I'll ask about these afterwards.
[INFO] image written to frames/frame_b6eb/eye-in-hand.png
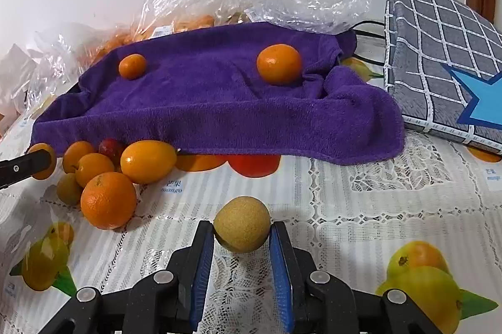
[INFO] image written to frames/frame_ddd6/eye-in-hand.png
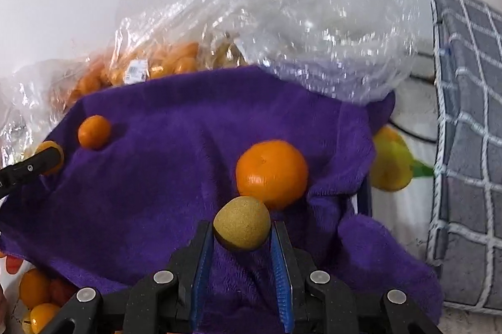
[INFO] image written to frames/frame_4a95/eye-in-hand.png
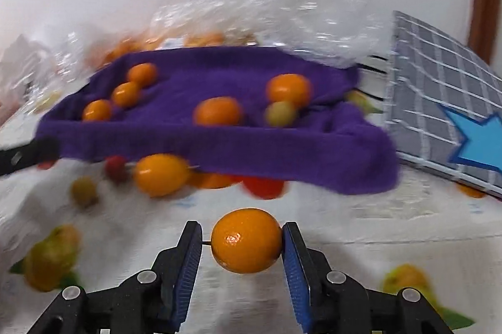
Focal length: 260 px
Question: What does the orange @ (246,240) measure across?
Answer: Approximately 3.0 centimetres.

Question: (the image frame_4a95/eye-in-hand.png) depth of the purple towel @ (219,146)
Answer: Roughly 19.6 centimetres from the viewpoint.

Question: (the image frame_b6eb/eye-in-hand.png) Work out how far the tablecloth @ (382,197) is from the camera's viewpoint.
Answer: Looks like 14.2 centimetres.

